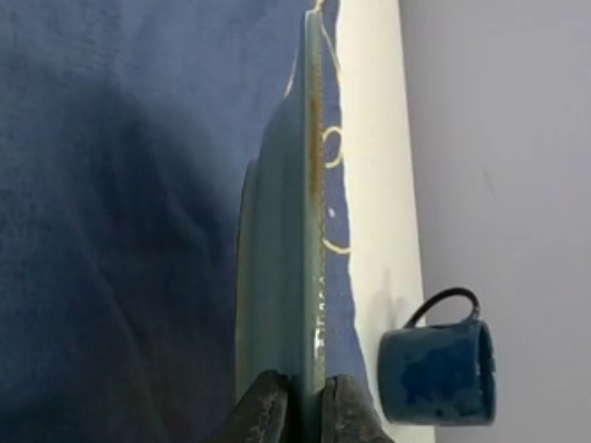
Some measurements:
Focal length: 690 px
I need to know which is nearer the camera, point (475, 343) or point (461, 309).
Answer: Point (475, 343)
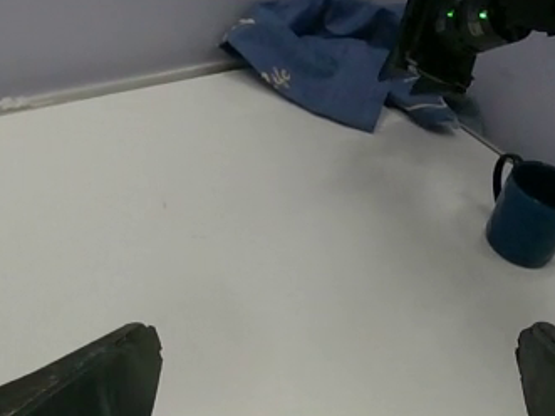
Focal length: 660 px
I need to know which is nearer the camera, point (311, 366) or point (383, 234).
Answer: Point (311, 366)
